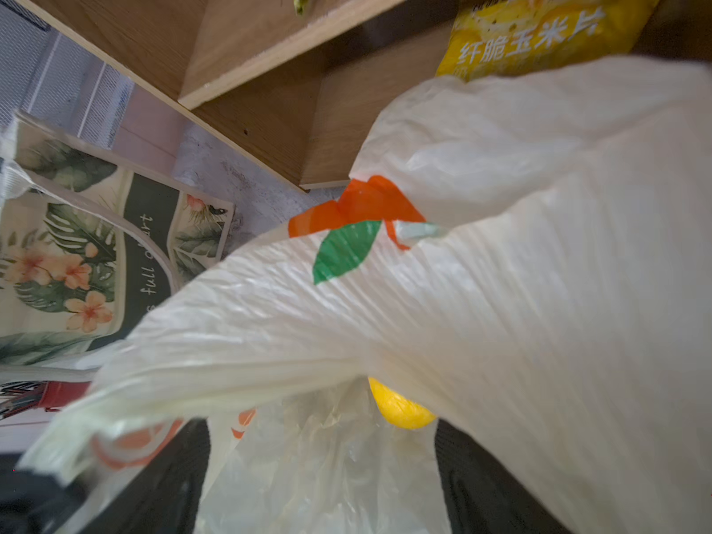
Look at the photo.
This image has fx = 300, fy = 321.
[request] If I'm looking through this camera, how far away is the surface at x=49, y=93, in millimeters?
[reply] It's roughly 425 millimeters from the lens.
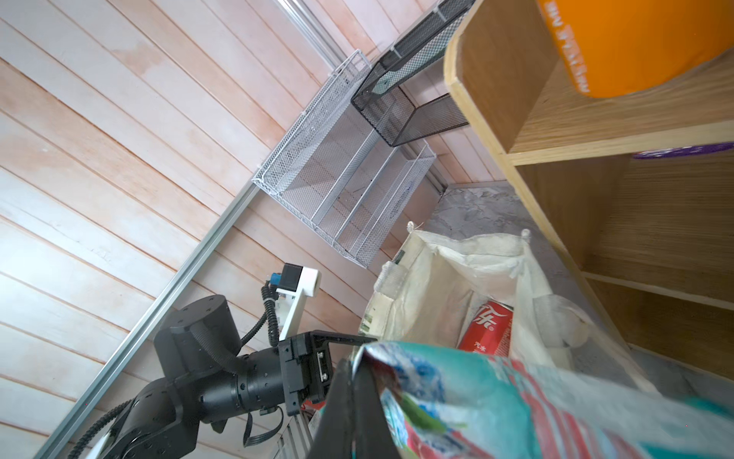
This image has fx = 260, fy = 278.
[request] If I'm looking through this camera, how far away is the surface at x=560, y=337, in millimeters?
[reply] It's roughly 206 millimeters from the lens.
